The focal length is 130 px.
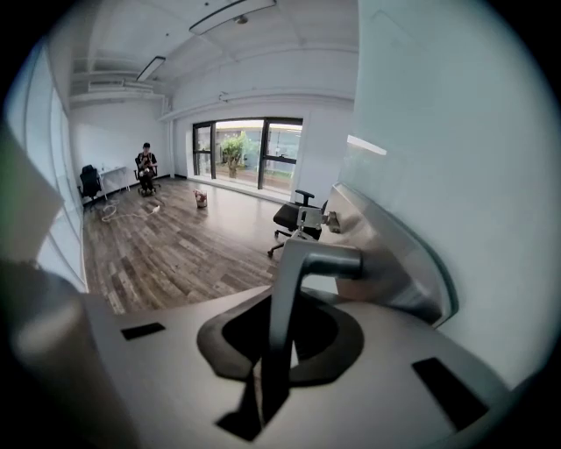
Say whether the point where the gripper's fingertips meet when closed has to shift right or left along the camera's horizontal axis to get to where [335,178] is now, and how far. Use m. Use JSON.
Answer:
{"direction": "right", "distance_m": 1.024}

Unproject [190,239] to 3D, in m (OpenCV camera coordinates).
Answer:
(-1.172, 0.238, 1.514)

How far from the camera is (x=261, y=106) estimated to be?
233.2 centimetres

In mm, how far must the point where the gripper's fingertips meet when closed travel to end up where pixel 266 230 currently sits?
1904

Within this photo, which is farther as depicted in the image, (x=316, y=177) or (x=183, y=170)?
(x=183, y=170)

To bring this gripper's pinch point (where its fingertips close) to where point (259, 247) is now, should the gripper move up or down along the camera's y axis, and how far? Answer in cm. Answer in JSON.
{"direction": "down", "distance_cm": 27.4}

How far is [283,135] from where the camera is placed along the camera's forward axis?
2.59m

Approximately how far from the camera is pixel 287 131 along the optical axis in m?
2.52

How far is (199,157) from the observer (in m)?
3.77

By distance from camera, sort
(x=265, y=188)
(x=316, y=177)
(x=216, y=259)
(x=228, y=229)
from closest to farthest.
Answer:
(x=216, y=259)
(x=228, y=229)
(x=316, y=177)
(x=265, y=188)

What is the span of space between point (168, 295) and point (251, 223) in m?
1.47

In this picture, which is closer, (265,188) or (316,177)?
(316,177)

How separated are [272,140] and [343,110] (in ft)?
5.30

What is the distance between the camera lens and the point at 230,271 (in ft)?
4.04

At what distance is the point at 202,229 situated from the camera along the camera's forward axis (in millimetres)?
1741

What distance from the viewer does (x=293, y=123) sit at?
7.722 ft

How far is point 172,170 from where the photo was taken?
386.7 centimetres

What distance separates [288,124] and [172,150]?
4173 millimetres

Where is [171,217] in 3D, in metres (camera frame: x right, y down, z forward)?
(-1.878, -0.076, 1.886)

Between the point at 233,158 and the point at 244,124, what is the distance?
3.126ft

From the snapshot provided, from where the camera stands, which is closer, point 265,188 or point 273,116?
point 273,116

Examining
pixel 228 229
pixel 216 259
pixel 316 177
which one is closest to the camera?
pixel 216 259

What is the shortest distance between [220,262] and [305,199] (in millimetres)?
1256

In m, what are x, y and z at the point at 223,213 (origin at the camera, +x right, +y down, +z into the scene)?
(-1.024, -0.141, 2.221)

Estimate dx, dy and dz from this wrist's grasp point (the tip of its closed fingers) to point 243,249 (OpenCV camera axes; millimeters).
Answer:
(-449, 284, 1433)

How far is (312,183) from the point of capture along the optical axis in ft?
8.46

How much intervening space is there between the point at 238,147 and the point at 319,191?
7.874 feet
